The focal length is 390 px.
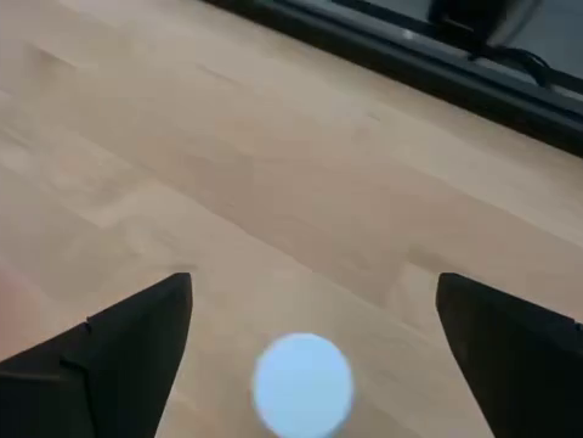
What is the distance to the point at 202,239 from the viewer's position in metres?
0.238

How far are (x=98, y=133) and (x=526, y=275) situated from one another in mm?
290

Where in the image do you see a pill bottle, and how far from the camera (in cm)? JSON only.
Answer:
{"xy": [304, 383], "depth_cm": 20.3}

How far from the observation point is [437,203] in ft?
0.815

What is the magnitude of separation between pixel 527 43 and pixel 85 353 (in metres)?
0.358

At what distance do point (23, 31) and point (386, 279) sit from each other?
0.351 metres

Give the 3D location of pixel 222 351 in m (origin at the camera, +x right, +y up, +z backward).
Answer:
(-0.037, -0.071, -0.210)

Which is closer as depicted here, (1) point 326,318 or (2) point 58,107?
(1) point 326,318

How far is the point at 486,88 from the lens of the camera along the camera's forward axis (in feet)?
0.889

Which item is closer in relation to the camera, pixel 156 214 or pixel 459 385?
pixel 459 385

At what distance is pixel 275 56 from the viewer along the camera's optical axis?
11.94 inches

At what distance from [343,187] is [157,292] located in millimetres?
180

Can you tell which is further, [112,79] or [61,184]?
[112,79]

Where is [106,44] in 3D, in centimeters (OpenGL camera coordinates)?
(-15.0, 14.1, -31.0)

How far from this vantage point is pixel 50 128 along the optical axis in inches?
10.76

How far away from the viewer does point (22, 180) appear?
0.255 metres

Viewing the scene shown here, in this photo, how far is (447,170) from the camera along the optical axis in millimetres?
259

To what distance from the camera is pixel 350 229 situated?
0.241 m
